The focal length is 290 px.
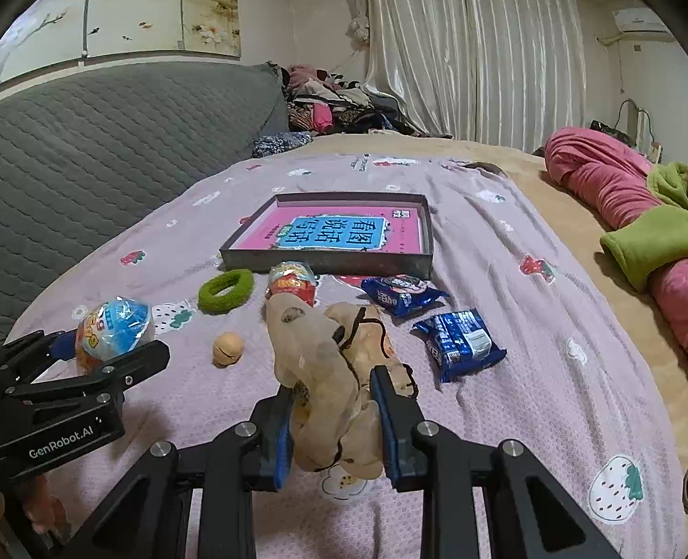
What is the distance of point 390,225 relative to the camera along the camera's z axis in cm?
48.2

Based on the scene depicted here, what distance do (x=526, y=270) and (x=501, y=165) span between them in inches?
31.53

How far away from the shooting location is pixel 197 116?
920 millimetres

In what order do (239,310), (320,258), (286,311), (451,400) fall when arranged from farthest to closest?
(320,258), (239,310), (451,400), (286,311)

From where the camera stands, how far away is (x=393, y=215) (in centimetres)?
51.3

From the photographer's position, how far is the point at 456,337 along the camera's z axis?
0.755ft

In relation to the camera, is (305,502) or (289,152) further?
(289,152)

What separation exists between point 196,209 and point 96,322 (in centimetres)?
58.9

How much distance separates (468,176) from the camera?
2.306 ft

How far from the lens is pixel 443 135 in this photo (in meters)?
2.17

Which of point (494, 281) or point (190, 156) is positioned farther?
point (190, 156)

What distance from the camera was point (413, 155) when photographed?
39.96 inches

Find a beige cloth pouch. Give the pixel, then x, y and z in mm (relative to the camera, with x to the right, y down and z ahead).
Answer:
(327, 371), at (-6, 31, 92)

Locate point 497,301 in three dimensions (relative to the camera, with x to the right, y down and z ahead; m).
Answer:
(0.177, 0.023, 0.294)

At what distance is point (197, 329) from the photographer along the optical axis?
0.958 ft

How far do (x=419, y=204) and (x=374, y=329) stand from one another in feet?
1.48

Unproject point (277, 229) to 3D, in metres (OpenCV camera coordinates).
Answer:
(-0.120, -0.093, 0.507)

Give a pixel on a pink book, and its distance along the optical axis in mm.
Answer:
(336, 232), 473 mm

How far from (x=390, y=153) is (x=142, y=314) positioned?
1092 millimetres
